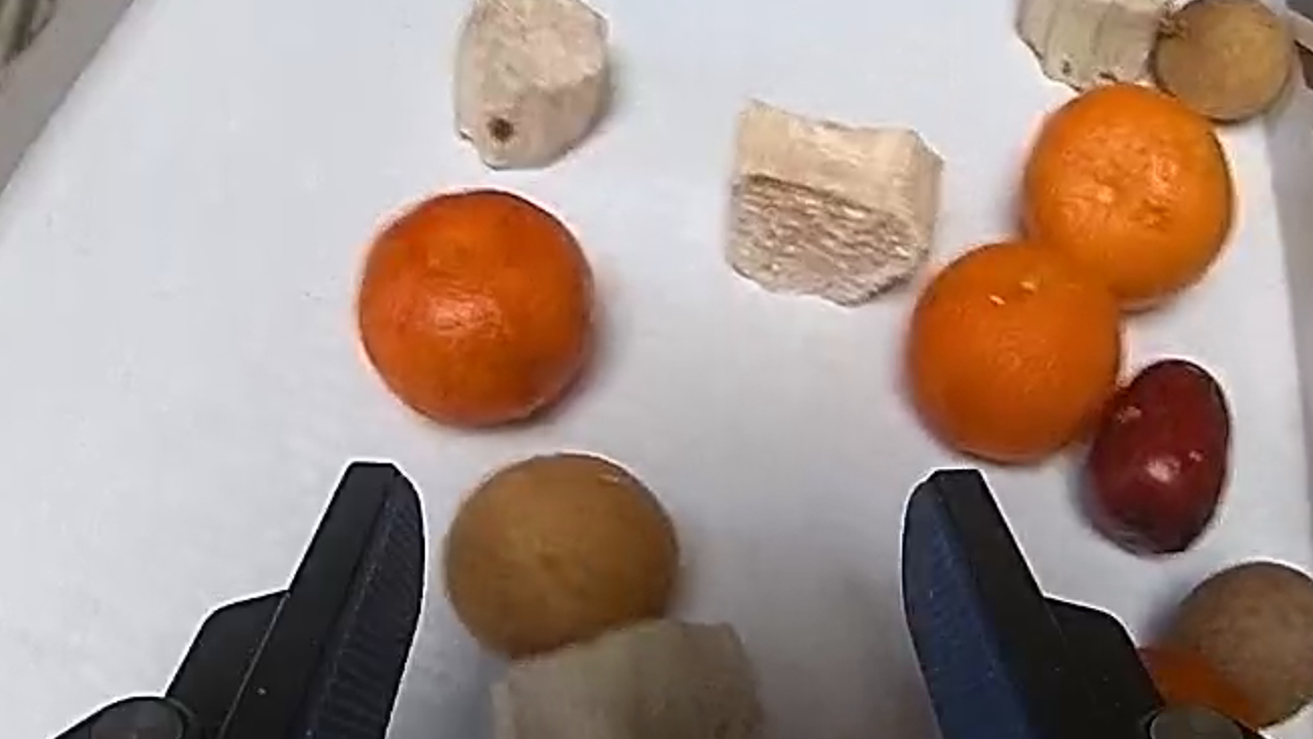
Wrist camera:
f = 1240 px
[request] Not the length, the width: how wide is the orange located at (476, 284)? Roughly is fine.
[reply] 3 cm
[request] Who's farther from the camera here, the brown round fruit located at (554, 548) or the orange located at (476, 284)?
[reply] the orange
